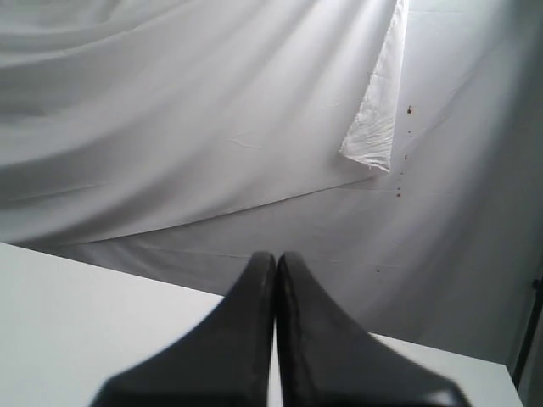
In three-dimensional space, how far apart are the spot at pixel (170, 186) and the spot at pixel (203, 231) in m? 0.18 metres
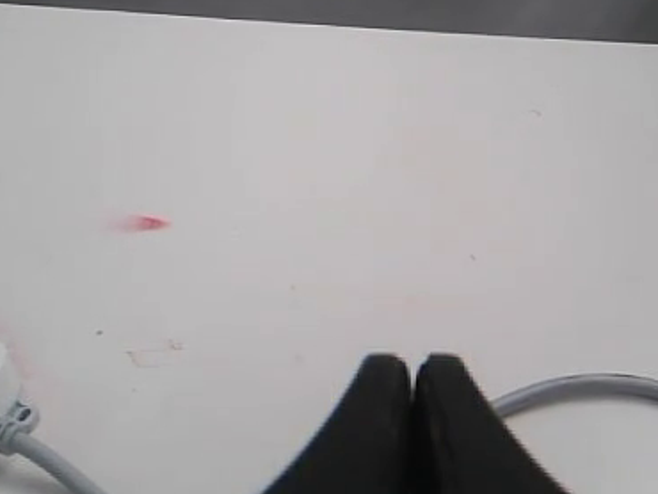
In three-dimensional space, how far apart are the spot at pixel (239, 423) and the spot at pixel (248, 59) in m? 0.35 metres
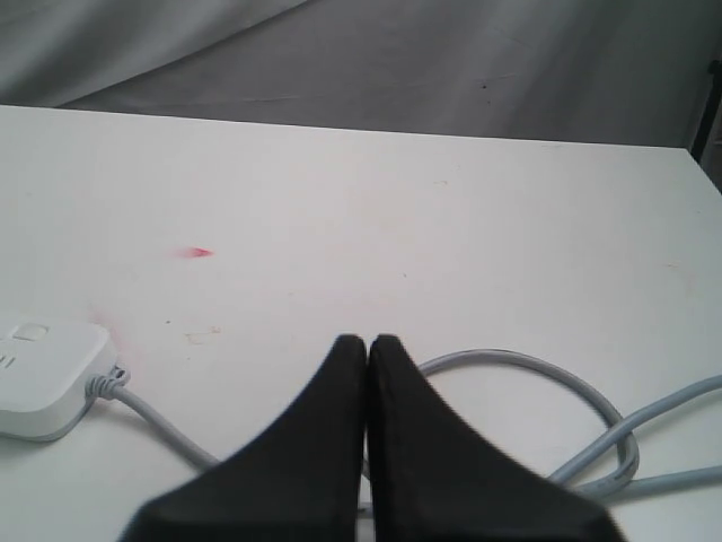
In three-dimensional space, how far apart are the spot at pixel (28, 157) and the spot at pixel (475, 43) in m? 0.83 metres
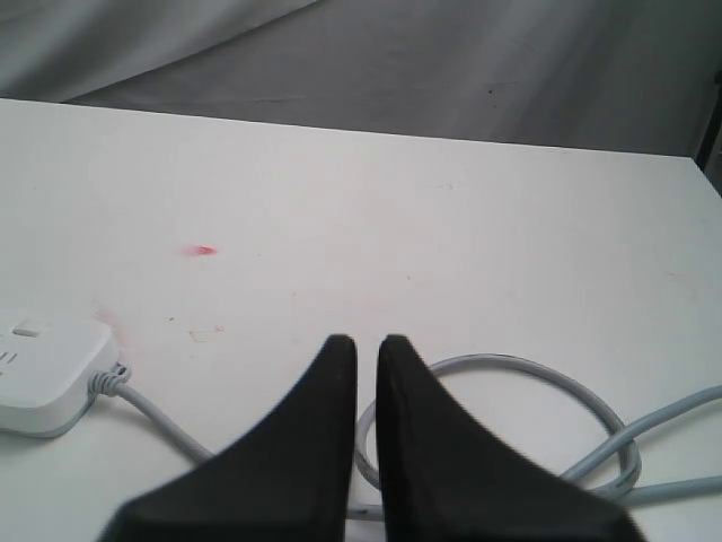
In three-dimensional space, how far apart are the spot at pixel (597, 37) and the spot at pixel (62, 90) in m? 1.13 metres
